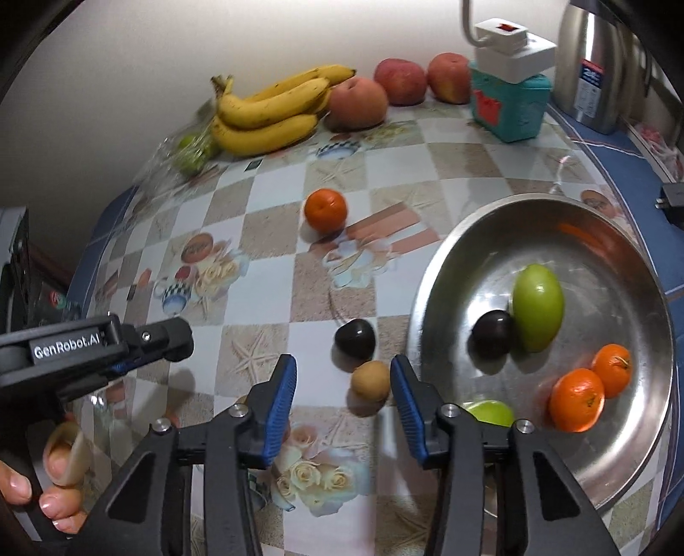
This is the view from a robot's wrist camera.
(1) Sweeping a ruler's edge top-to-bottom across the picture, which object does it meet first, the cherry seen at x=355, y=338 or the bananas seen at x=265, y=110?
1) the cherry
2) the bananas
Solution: 2)
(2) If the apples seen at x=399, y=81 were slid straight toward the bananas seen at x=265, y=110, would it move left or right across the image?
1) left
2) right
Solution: 1)
